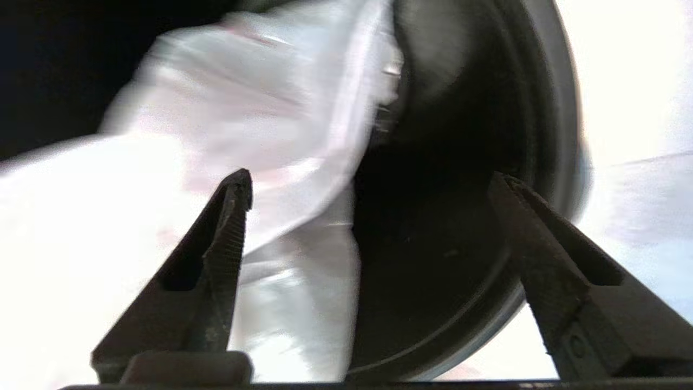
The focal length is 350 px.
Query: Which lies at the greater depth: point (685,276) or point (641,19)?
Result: point (685,276)
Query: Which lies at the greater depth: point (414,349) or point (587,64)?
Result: point (587,64)
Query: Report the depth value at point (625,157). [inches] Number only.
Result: 15.8
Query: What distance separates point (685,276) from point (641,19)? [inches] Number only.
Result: 14.7
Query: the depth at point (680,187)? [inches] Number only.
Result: 16.4
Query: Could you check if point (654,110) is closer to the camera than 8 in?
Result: no
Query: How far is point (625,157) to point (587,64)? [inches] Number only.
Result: 5.1
